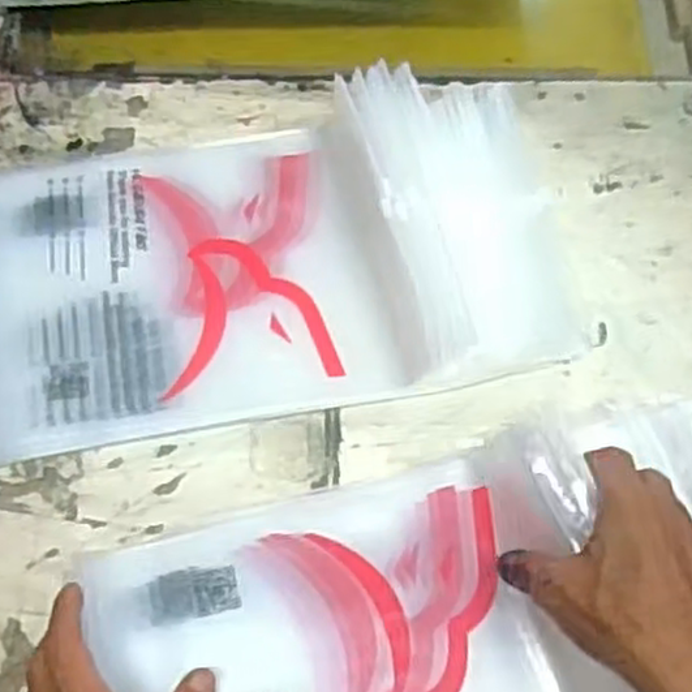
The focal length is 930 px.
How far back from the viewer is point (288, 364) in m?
0.584

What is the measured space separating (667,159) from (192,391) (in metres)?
0.373

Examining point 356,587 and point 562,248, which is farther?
point 562,248

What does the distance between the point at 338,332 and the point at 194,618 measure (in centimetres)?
18.9

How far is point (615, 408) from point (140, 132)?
1.224 feet

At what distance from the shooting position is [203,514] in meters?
0.554

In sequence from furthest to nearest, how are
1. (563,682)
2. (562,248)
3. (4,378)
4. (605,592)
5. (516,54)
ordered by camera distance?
1. (516,54)
2. (562,248)
3. (4,378)
4. (563,682)
5. (605,592)

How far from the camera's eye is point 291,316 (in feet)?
1.953

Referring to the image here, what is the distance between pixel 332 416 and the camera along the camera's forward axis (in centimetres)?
57.9

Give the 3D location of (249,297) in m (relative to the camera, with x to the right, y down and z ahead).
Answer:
(-0.062, -0.031, 0.602)

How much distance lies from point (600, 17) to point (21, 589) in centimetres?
62.0

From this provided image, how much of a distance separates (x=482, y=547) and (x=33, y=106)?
1.428 feet

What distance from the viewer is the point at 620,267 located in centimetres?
63.1

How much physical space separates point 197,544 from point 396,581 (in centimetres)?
11.6

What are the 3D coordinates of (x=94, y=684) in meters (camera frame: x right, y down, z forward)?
(-0.118, 0.159, 0.443)

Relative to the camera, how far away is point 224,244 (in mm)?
620

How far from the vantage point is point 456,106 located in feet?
2.042

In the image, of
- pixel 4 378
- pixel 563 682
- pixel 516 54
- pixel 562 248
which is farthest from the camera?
pixel 516 54

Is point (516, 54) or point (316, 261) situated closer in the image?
point (316, 261)

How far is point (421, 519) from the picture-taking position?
0.553 meters

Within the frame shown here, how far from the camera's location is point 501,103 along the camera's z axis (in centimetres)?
63.6

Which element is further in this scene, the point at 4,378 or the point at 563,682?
the point at 4,378

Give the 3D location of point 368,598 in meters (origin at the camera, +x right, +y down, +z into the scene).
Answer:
(0.012, 0.142, 0.532)
